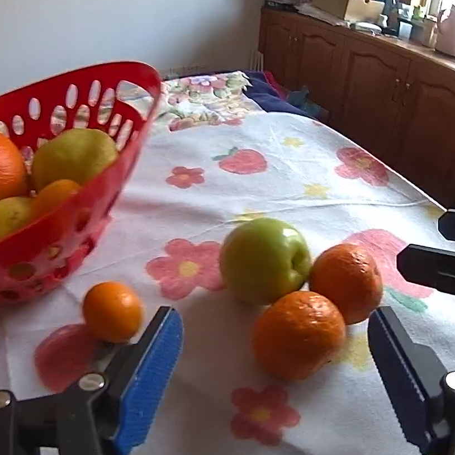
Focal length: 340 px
Prompt: Distance from the large orange near 301,331 to the red basket near 24,265? Roughly is fine. Answer in a sentence.
Response: A string stretched from the red basket near 24,265 to the large orange near 301,331 would measure 133 millimeters.

Prompt: Set the gripper width for the large orange near 301,331: how wide is it? Roughly is fine. Answer in a sentence.
Response: The width across the large orange near 301,331 works out to 46 millimeters.

Prompt: The red basket near 24,265 or the tangerine near 0,156: which one is nearer the camera? Answer in a sentence.
Response: Between the red basket near 24,265 and the tangerine near 0,156, the one that comes first in depth is the red basket.

Prompt: Estimate how far from the lens the large orange near 301,331 is. Roughly is fine. Answer in a sentence.
Response: The large orange near 301,331 appears at a camera distance of 148 millimeters.

